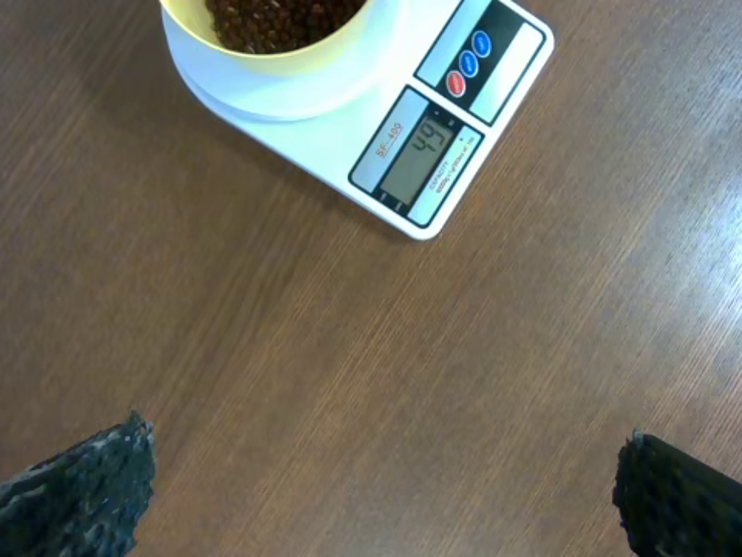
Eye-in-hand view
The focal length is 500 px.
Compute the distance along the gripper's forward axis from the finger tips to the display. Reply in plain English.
0.231 metres forward.

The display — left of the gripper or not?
No

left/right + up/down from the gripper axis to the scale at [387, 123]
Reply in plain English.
You'd move 0.003 metres to the left and 0.025 metres up.

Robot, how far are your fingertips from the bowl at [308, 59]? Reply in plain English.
roughly 0.214 metres

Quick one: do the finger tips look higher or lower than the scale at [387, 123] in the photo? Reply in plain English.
The finger tips are lower in the photo.

